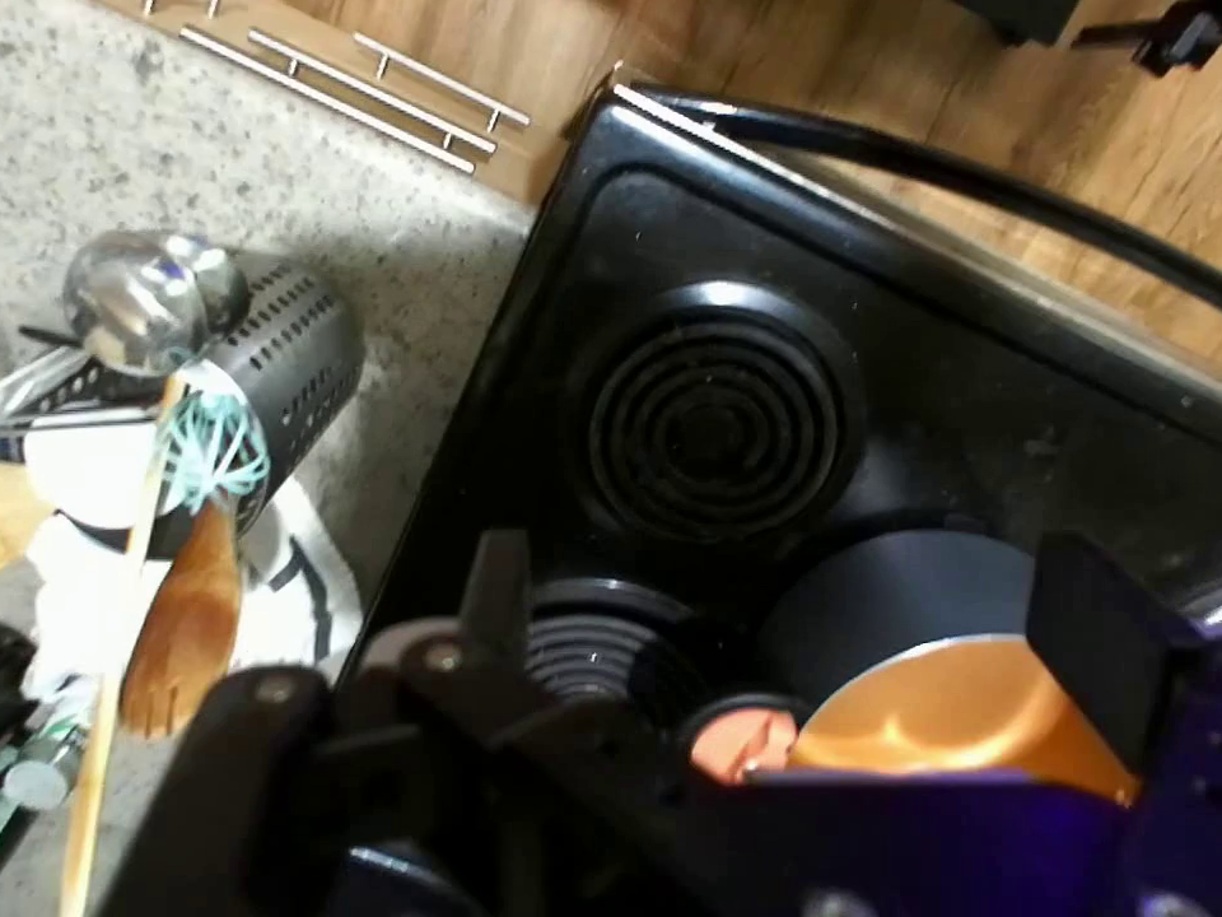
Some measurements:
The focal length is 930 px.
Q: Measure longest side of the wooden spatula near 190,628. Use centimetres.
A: Estimated 10.5 centimetres.
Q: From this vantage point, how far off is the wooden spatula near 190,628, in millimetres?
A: Looks like 406 millimetres.
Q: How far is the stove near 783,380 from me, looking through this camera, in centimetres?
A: That's 55.7 centimetres.
